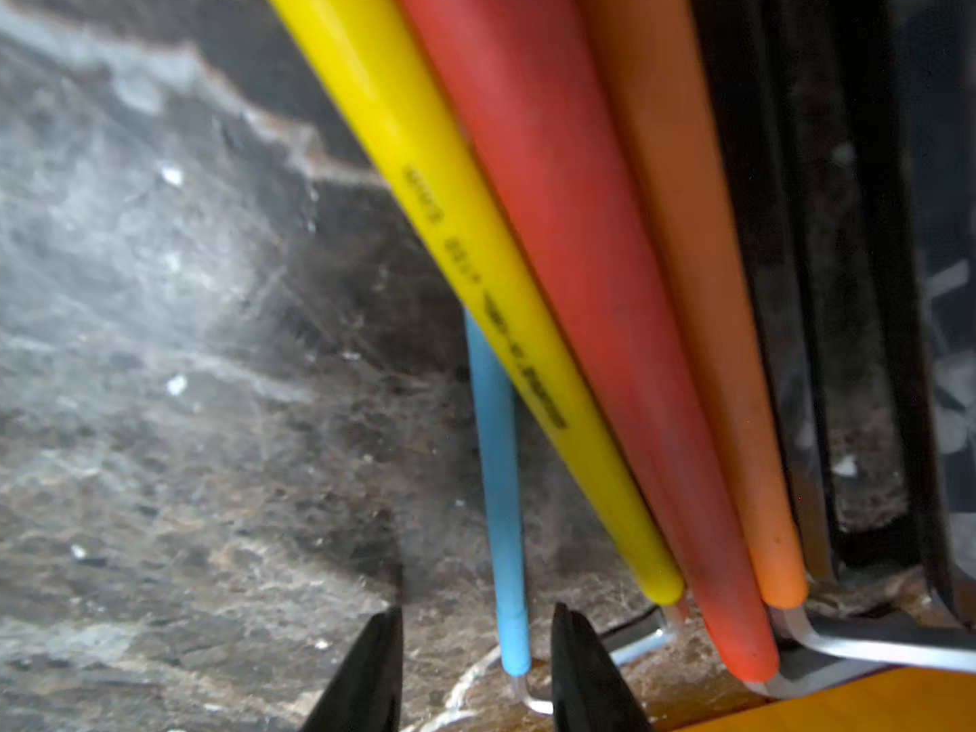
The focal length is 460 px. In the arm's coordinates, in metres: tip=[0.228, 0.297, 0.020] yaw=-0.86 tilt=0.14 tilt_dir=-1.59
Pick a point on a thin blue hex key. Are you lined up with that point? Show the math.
Thin blue hex key: pixel (502, 515)
Where the gripper would land: (470, 592)
Error right in the picture ≈ 0.006 m
Error up in the picture ≈ 0.025 m
Picture right, in the arm's axes = (cos(yaw), sin(yaw)) = (cos(-0.86), sin(-0.86)) = (0.652, -0.758)
Picture up, in the arm's axes = (-sin(yaw), cos(yaw)) = (0.758, 0.652)
Move = error right × picture right + error up × picture up = 0.006 × (0.652, -0.758) + 0.025 × (0.758, 0.652) = (0.023, 0.012) m
Goal = tip + move = (0.228, 0.297) + (0.023, 0.012) = (0.251, 0.309) m
Distance to move = √(0.023² + 0.012²) = 0.026 m
Lined up (within 0.02 m)? 0.026 ≥ 0.02, so no
